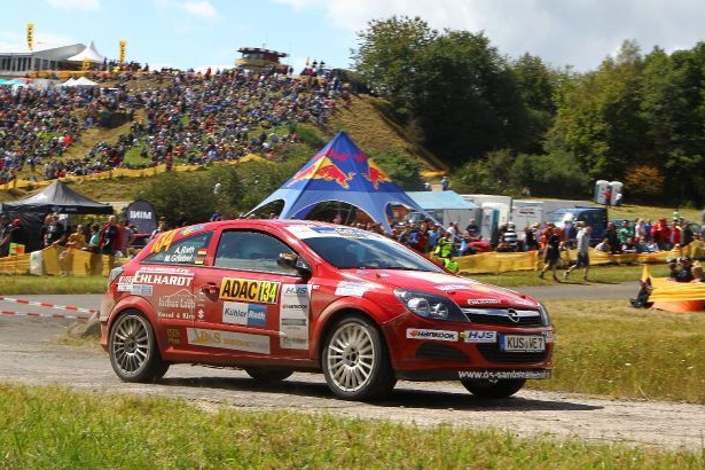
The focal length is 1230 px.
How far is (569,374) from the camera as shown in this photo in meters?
13.7

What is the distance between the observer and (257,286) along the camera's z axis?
10538 mm

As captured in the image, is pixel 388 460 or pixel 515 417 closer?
pixel 388 460

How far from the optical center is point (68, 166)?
6318cm

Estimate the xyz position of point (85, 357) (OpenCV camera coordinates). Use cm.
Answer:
(-328, 150, 1507)

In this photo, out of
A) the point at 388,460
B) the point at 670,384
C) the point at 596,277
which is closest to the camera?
the point at 388,460

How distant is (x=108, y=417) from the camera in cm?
743

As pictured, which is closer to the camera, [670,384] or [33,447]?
[33,447]

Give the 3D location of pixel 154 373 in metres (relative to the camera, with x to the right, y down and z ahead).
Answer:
(-1.82, 1.26, 11.24)

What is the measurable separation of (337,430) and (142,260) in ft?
17.0

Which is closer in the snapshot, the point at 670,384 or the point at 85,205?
the point at 670,384

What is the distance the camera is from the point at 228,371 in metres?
13.3

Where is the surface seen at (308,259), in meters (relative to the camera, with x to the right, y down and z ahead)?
(-0.37, 0.21, 10.31)

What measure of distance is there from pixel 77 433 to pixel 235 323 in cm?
388

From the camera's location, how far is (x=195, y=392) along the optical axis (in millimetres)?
10156

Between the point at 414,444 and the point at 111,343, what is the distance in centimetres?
569

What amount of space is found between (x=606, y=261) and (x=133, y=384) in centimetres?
3143

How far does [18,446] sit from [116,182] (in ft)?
185

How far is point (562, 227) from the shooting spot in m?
42.7

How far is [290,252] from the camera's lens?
1050cm

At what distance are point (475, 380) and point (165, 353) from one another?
9.96ft

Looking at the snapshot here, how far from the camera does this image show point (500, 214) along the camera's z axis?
4542cm

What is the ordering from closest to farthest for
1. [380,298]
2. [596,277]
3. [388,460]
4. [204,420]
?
[388,460]
[204,420]
[380,298]
[596,277]
